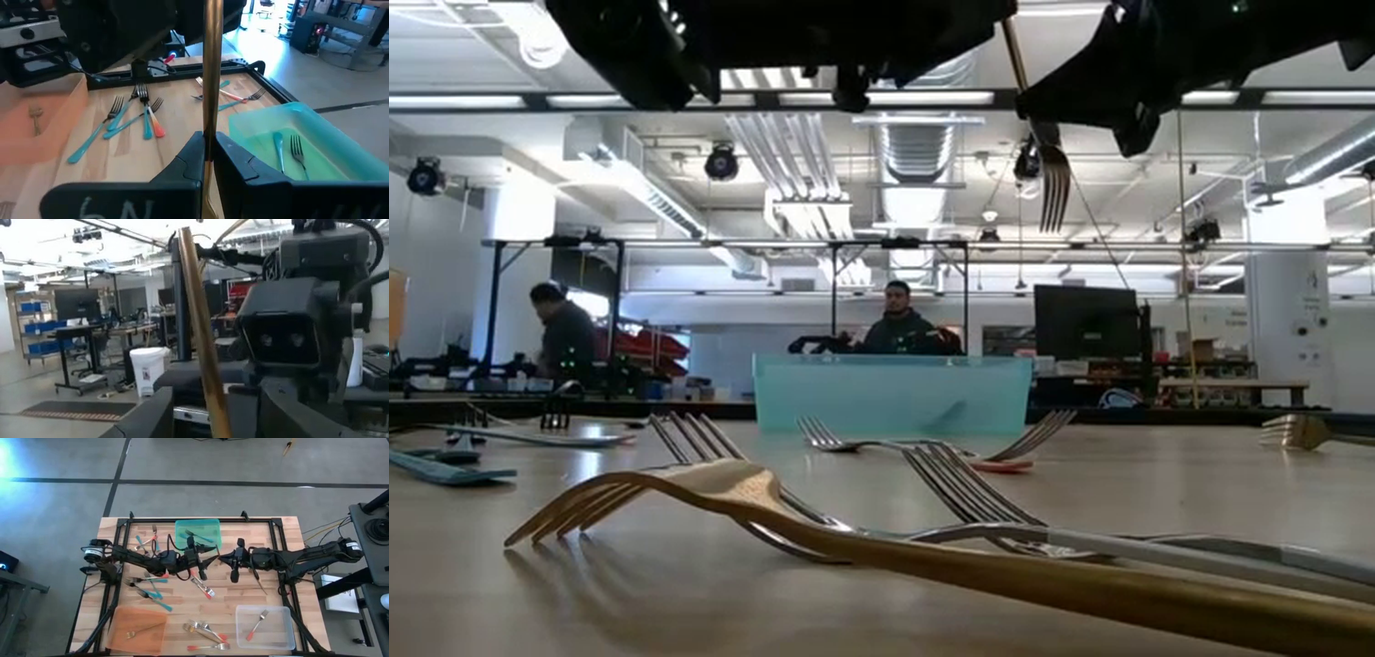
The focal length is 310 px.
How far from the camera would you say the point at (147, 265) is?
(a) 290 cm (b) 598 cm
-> (b) 598 cm
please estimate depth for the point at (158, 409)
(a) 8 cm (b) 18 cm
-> (a) 8 cm
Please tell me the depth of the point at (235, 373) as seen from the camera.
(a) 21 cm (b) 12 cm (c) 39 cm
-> (a) 21 cm
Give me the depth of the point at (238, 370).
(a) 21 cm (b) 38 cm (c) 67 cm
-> (a) 21 cm
